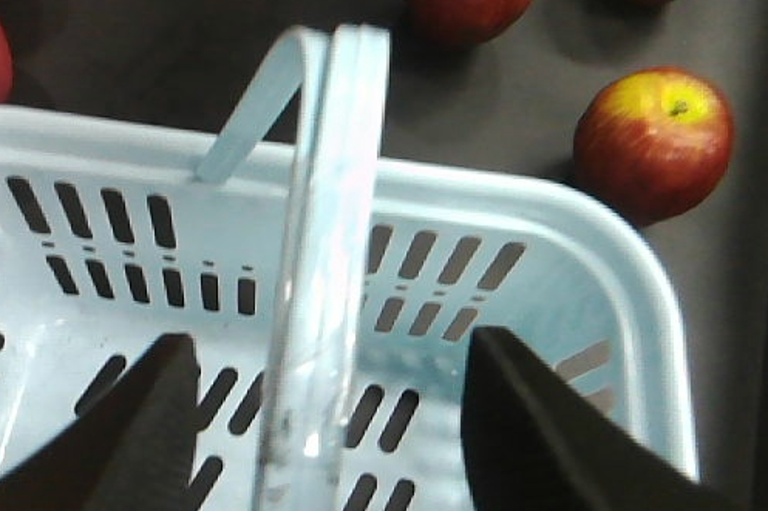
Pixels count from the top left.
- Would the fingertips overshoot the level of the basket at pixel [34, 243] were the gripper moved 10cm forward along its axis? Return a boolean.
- false
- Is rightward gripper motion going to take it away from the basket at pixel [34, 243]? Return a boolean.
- true
